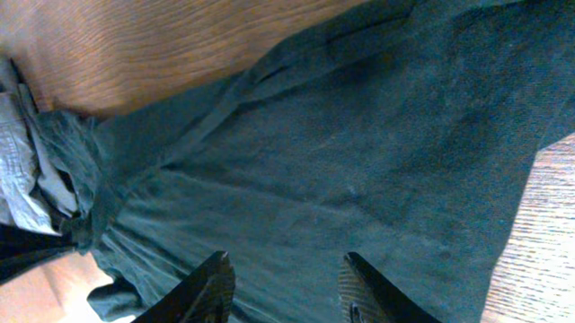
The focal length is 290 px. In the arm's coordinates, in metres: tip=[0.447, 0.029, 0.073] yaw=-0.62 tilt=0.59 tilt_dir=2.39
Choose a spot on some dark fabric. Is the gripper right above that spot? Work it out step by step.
Dark fabric: at (356, 148)
Going straight down, the gripper lands at: (368, 182)
Offset right in the image: about -0.009 m
Offset up in the image: about 0.018 m
Image right, in the arm's axes = (cos(yaw), sin(yaw)) = (cos(-0.62), sin(-0.62)) = (0.814, -0.581)
Image up, in the arm's axes = (-sin(yaw), cos(yaw)) = (0.581, 0.814)
Move = offset right * image right + offset up * image up = -0.009 * (0.814, -0.581) + 0.018 * (0.581, 0.814) = (0.003, 0.020) m
Target = tip + move = (0.447, 0.029) + (0.003, 0.020) = (0.450, 0.049) m
Distance to move = sqrt(0.003^2 + 0.020^2) = 0.02022 m
Lined up (within 0.02 m)? 0.02022 >= 0.02, so no
